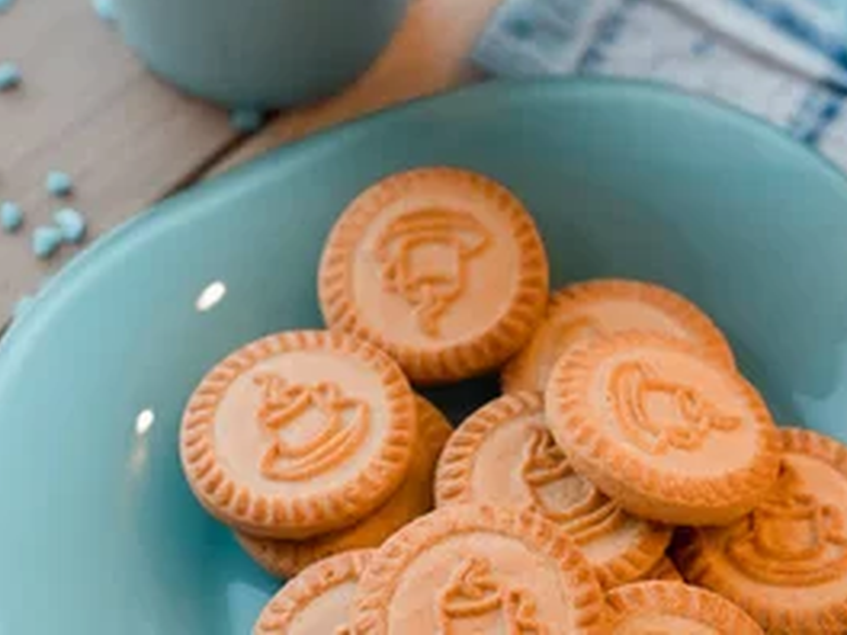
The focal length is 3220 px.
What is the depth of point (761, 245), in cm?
59.0
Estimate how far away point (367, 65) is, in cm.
63.1
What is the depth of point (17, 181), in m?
0.612
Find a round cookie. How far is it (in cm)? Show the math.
Pixel: (543, 489)
Edge pixels: (460, 428), (656, 562)
Apparent size = √((656 - 460)² + (562 - 428)²) = 237 px
Physical size ≈ 4.0 cm
Depth = focal length × physical size / apparent size = 3220 × 4.0 / 237 = 54.3 cm
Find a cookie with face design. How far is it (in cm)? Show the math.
Pixel: (299, 434)
Edge pixels: (187, 469), (412, 399)
Apparent size = √((412 - 187)² + (469 - 399)²) = 236 px
Physical size ≈ 4.0 cm
Depth = focal length × physical size / apparent size = 3220 × 4.0 / 236 = 54.6 cm
